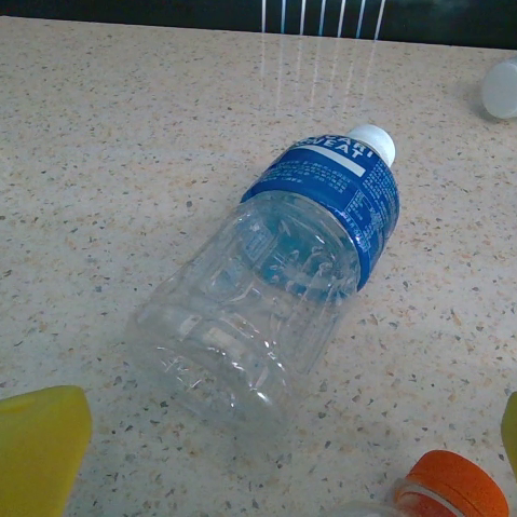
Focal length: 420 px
If the robot was trying to centre the orange cap @ x=451, y=487, did its aim overshoot to the left?
Answer:
Yes
Panning which way, right or left, would be a mistake if you want the orange cap @ x=451, y=487 centred in the shot?
Answer:
Left
